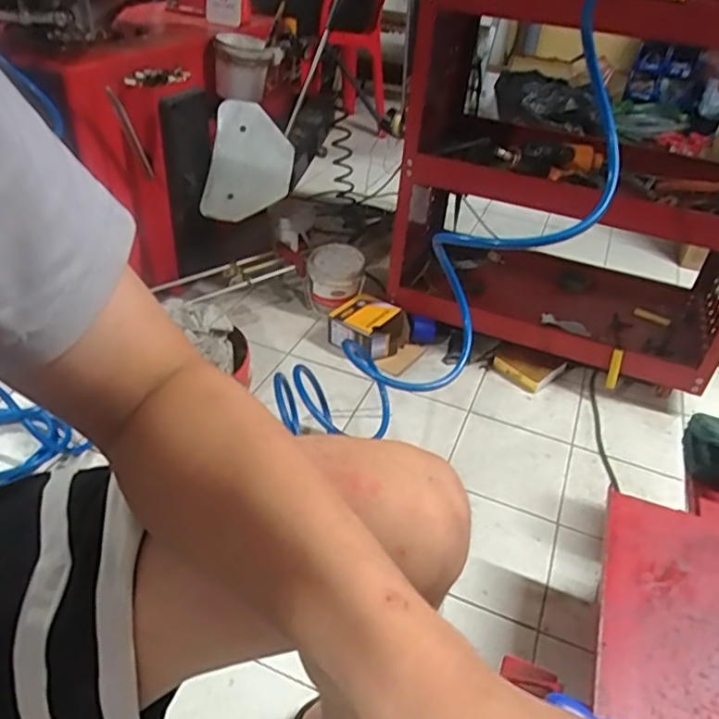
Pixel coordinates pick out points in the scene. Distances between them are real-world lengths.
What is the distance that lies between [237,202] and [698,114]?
71.88 inches

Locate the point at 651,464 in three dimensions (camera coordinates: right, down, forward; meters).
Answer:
(0.522, 0.188, 1.072)

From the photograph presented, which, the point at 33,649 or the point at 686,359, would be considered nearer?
the point at 33,649

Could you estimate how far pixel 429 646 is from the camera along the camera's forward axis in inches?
7.32

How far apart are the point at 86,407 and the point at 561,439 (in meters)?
0.976

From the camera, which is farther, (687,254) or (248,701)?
(687,254)

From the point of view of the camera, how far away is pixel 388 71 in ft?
7.797

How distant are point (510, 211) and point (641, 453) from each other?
0.837 meters

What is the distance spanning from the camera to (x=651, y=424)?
3.798ft

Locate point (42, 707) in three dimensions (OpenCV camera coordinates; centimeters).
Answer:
(-18.2, 20.0, 34.5)

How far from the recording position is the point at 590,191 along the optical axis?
1.019 metres

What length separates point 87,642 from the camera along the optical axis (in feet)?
1.087

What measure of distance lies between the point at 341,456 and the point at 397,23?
7.171ft

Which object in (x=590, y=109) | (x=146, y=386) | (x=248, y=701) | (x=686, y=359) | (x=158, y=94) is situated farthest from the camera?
(x=590, y=109)

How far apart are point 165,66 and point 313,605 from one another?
3.698 feet

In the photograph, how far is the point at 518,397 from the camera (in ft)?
3.969

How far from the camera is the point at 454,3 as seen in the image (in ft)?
3.240

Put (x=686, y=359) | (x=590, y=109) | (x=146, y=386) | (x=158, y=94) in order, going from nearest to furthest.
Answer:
(x=146, y=386) < (x=158, y=94) < (x=686, y=359) < (x=590, y=109)

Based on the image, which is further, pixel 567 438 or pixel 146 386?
pixel 567 438

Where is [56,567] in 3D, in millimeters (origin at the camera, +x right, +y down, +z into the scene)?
(-170, 117, 337)

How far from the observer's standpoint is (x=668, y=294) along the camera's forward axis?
134.9 centimetres

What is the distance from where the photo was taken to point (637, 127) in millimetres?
2203

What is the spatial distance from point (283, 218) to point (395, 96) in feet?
4.398
